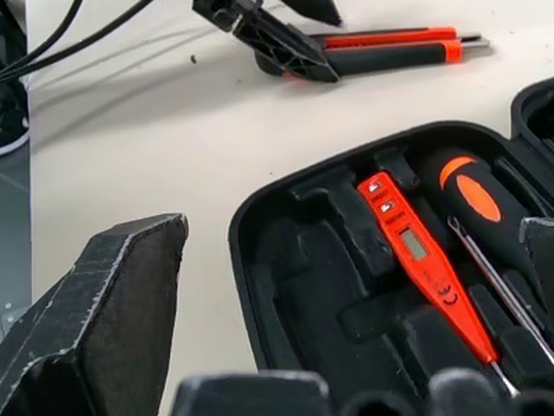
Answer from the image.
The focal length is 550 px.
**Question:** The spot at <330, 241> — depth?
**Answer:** Roughly 253 millimeters from the viewpoint.

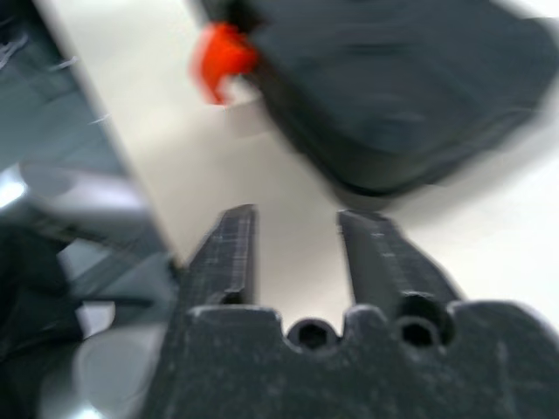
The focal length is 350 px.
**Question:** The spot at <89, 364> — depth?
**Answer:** Roughly 305 millimeters from the viewpoint.

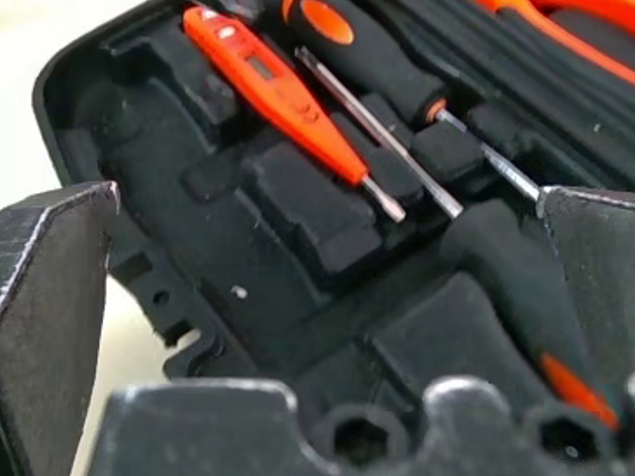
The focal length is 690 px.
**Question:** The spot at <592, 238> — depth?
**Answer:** Roughly 90 millimeters from the viewpoint.

